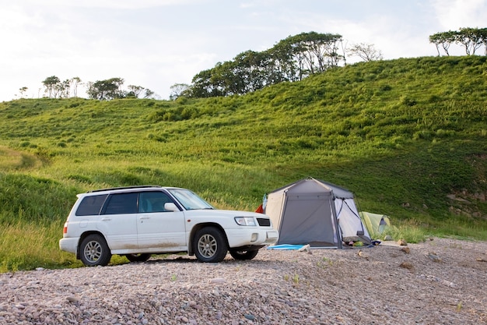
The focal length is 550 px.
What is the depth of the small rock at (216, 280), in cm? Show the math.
Opposite edges: (208, 281), (224, 280)
Actual size ≈ 25.2 cm
Apparent size = sqrt((224 - 208)^2 + (281 - 280)^2) = 16 px
Distance from the camera = focal length * actual size / apparent size = 550 * 25.2 / 16 = 866.2 cm
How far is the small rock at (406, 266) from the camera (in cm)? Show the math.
Opposite edges: (400, 263), (413, 267)
Actual size ≈ 35.1 cm
Apparent size = sqrt((413 - 400)^2 + (267 - 263)^2) = 14 px
Distance from the camera = focal length * actual size / apparent size = 550 * 35.1 / 14 = 1378.9 cm
